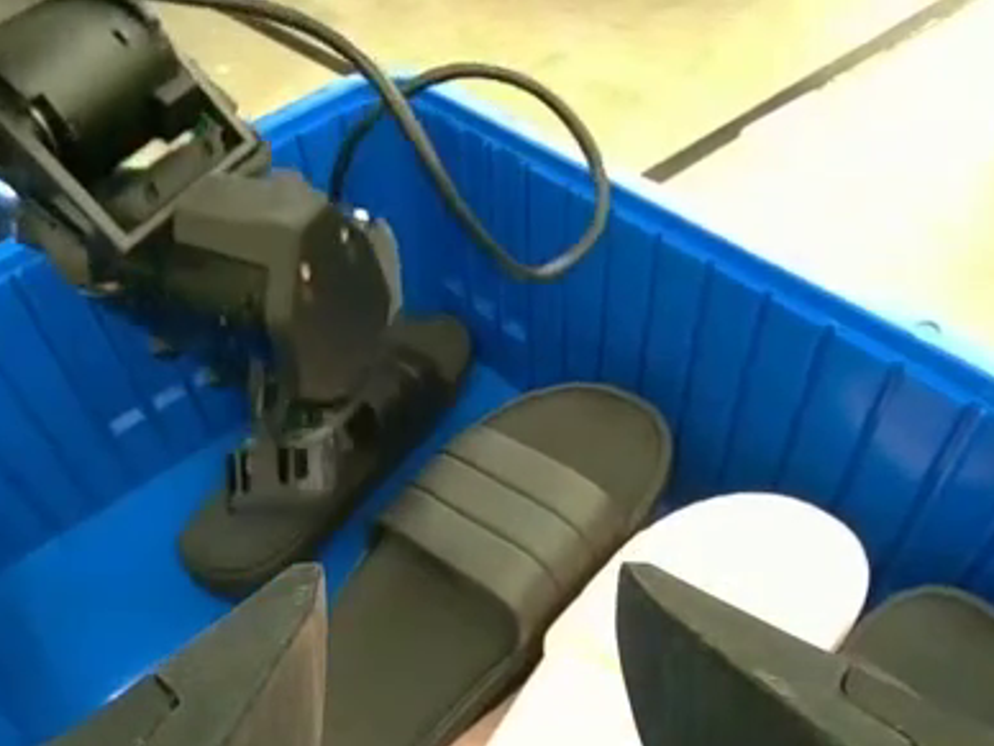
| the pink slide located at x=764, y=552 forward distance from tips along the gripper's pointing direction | 9.3 inches |
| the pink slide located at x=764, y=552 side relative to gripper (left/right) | right |
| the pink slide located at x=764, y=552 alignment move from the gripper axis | right by 5.8 inches, down by 4.5 inches |
